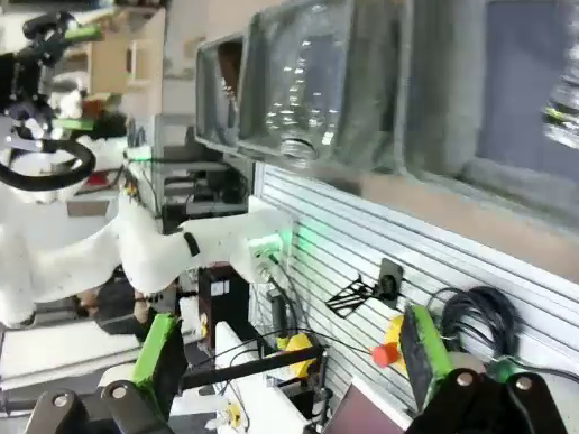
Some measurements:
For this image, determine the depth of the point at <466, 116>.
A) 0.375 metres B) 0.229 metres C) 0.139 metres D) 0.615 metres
A
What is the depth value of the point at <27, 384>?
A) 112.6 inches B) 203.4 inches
A
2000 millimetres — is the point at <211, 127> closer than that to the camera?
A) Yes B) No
A
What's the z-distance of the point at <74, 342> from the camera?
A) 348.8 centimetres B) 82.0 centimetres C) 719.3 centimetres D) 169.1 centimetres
A
